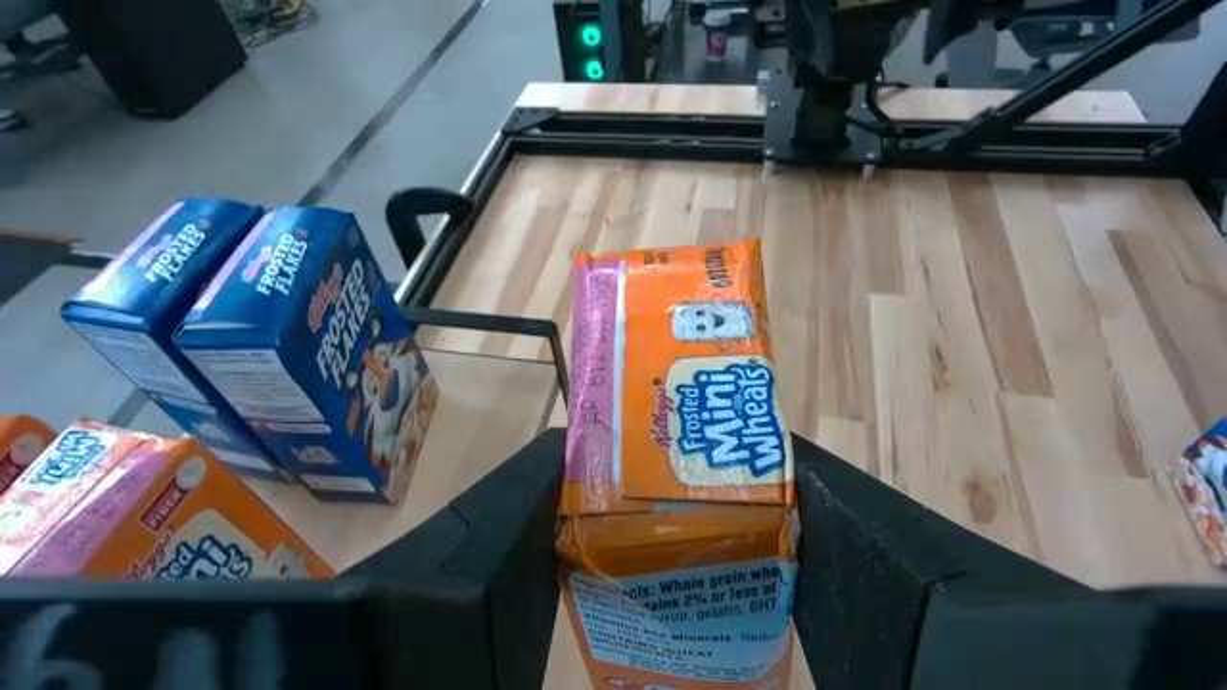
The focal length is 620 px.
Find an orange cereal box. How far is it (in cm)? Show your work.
Location: (679, 528)
Opposite edges: (565, 462), (790, 466)
Size in the image = √((790 − 565)² + (466 − 462)²) = 225 px
Actual size ≈ 3.3 cm
Depth = focal length × actual size / size in the image = 620 × 3.3 / 225 = 9.1 cm
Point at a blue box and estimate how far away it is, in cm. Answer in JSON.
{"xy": [296, 332], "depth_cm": 22.0}
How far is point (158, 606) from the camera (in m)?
0.035
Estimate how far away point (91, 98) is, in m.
3.152
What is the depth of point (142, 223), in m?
2.362
